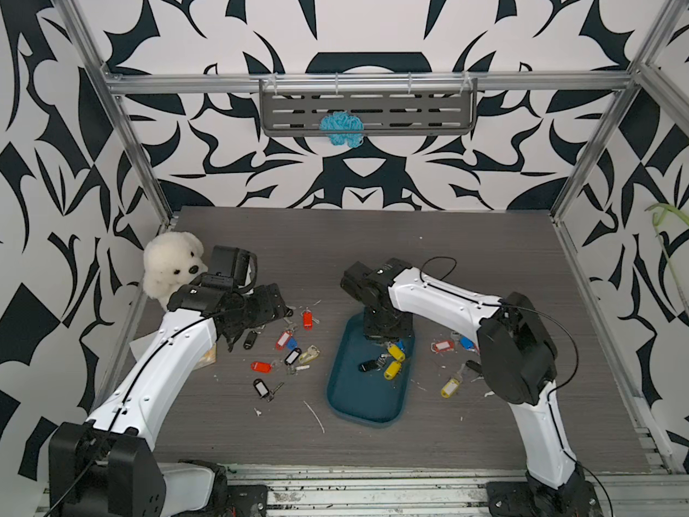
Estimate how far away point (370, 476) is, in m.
0.80
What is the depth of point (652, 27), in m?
0.87
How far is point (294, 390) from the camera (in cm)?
89.4
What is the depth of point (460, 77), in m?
0.94
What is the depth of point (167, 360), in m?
0.49
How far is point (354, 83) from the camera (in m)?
0.94
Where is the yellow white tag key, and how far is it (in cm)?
(451, 387), 89.7 cm
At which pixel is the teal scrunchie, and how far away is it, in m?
(337, 121), 0.923 m
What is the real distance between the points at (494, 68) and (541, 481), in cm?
82.8
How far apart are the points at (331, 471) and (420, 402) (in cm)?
23.3
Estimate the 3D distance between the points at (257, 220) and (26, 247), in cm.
58.3
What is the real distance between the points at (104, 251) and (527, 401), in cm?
93.6
